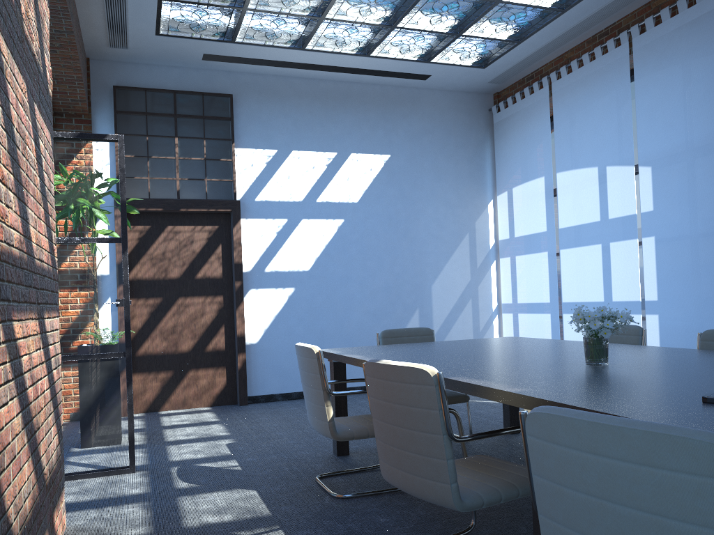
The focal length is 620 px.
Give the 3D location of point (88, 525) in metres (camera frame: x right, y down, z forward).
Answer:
(-1.48, 1.29, 3.40)

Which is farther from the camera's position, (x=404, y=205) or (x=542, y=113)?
(x=404, y=205)

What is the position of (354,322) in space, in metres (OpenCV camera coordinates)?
(-0.03, 0.39, 7.87)

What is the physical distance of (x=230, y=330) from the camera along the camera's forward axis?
7.40 metres

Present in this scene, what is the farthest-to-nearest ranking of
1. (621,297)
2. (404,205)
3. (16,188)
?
(404,205) → (621,297) → (16,188)

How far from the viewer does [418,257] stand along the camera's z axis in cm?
820

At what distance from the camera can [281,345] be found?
24.8ft

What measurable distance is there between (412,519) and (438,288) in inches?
205

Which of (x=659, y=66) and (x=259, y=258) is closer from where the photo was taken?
(x=659, y=66)

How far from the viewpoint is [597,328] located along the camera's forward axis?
2970 millimetres

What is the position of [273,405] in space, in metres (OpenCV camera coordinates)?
(-0.98, 1.33, 7.25)

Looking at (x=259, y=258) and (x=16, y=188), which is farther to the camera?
(x=259, y=258)

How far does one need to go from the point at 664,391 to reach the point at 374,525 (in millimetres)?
1679

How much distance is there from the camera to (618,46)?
6459 mm

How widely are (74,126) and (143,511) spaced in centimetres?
482

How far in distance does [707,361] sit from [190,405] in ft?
18.6

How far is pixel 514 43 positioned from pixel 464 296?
3.22m

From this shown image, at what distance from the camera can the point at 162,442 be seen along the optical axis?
5.45 meters

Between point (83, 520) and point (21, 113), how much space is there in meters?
2.26

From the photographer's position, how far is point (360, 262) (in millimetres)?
7921

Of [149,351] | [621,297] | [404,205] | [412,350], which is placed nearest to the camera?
[412,350]

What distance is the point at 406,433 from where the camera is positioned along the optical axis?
2.50 meters

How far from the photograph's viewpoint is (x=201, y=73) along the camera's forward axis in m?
7.32
